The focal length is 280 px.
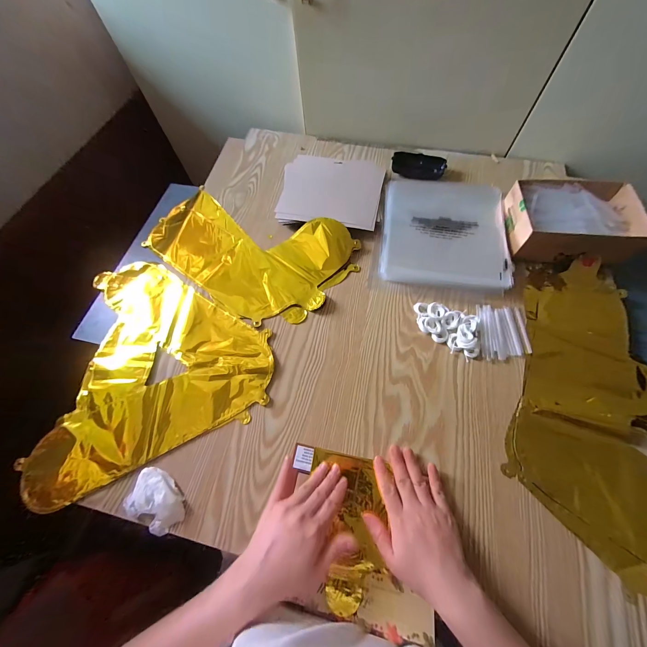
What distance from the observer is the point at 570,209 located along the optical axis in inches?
18.52

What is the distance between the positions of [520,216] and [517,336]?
206 mm

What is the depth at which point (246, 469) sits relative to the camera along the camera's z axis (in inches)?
15.14

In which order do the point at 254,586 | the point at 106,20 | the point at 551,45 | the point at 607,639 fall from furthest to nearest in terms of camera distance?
the point at 106,20 > the point at 551,45 > the point at 607,639 > the point at 254,586

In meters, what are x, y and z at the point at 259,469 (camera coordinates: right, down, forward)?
(-0.088, 0.201, 0.382)

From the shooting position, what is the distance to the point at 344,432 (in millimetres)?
398

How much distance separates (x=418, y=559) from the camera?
304 mm

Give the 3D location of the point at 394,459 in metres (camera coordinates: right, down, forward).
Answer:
(0.094, 0.180, 0.369)

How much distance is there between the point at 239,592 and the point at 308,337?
0.313 meters

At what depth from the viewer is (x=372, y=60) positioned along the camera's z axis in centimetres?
56.1

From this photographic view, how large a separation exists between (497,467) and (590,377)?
209 mm

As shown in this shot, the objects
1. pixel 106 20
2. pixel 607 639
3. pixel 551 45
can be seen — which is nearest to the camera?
pixel 607 639

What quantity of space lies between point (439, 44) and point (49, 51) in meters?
0.948

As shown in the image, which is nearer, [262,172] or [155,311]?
[155,311]

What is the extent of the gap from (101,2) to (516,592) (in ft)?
4.253

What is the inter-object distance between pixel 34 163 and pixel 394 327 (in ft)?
3.418

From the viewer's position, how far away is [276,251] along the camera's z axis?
541 mm

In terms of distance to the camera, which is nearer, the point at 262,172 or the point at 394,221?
the point at 394,221

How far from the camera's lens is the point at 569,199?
47.5 centimetres

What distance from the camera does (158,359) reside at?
46.0cm

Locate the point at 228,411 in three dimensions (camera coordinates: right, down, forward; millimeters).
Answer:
(-143, 132, 415)

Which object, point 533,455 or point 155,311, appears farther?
point 155,311

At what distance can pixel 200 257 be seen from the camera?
0.553 metres
